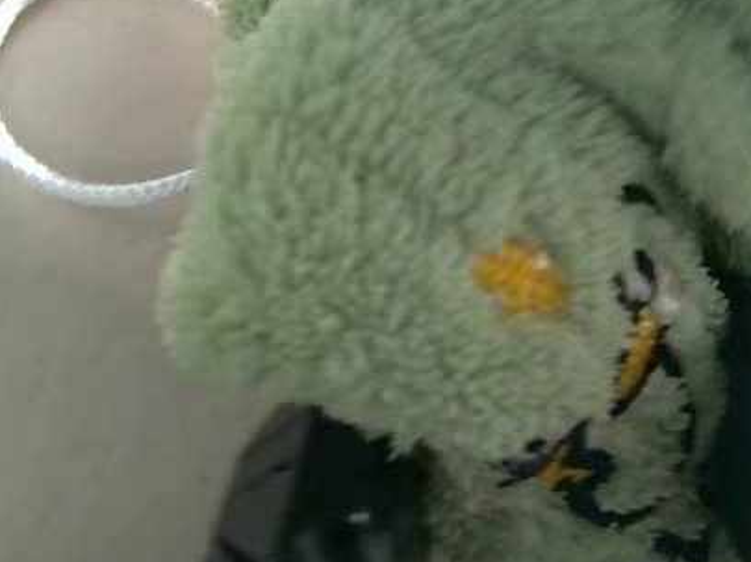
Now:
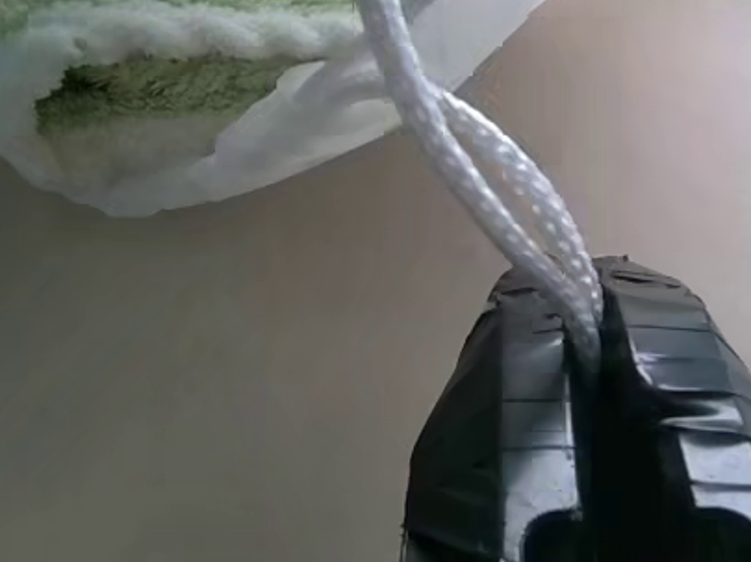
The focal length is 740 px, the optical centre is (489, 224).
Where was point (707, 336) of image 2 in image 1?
on the gripper
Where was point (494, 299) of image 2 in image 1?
on the gripper
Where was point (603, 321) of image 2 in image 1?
on the gripper
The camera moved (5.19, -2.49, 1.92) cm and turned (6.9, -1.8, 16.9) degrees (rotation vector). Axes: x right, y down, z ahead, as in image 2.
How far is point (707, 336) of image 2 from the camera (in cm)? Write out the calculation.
In image 1: it moves with the camera, so can't triangulate
Depth by eye ≈ 7.1 cm
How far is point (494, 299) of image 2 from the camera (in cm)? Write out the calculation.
In image 1: it moves with the camera, so can't triangulate
Depth by eye ≈ 7.8 cm
